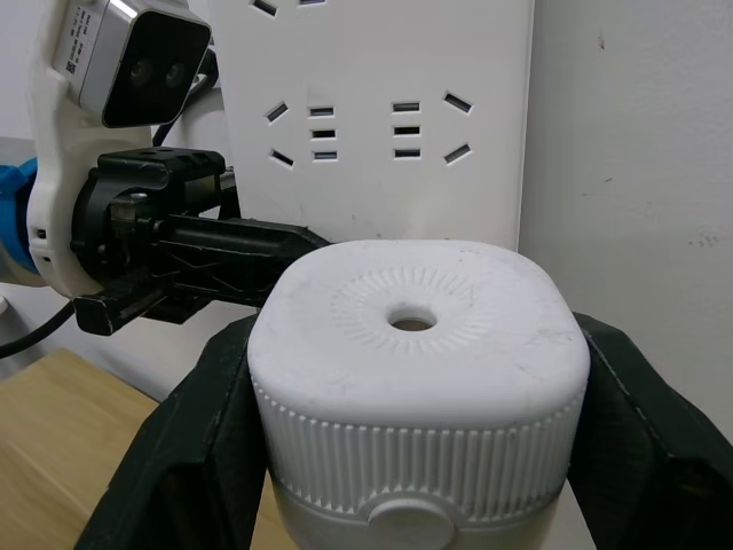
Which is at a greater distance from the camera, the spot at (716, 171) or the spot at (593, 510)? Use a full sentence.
Of the spot at (716, 171) and the spot at (593, 510), the camera is farther from the spot at (716, 171).
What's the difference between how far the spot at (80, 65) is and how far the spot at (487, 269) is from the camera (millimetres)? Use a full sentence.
From the viewpoint, the spot at (80, 65) is farther than the spot at (487, 269) by approximately 39 mm.
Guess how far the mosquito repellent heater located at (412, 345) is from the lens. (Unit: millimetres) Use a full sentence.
The range from the camera to the mosquito repellent heater located at (412, 345) is 71 mm.
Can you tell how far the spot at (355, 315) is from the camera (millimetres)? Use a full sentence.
Seen from the camera, the spot at (355, 315) lies at a depth of 79 mm.
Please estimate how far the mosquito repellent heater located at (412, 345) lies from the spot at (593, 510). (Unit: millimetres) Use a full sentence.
distance from the mosquito repellent heater located at (412, 345) to the spot at (593, 510) is roughly 40 mm
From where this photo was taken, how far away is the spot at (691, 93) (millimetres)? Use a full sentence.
The distance from the camera to the spot at (691, 93) is 131 mm.
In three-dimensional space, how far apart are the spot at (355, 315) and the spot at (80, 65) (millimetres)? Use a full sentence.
The spot at (355, 315) and the spot at (80, 65) sit about 119 mm from each other.
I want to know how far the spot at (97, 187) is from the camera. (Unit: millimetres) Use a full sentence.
From the lens, the spot at (97, 187) is about 144 mm away.
